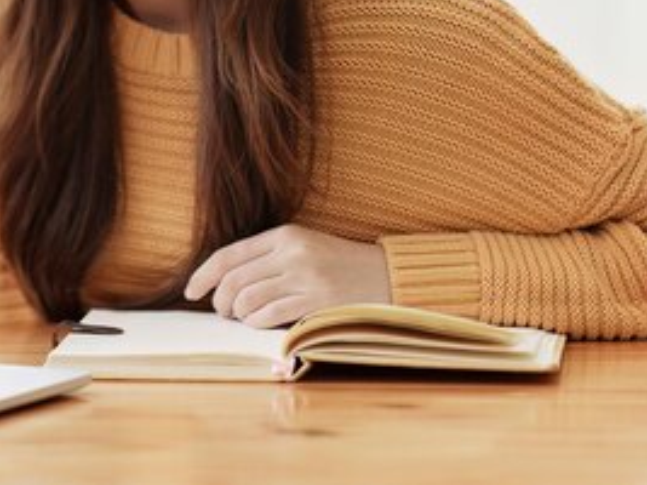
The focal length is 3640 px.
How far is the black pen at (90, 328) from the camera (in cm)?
233.2
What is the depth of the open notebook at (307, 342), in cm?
222.7
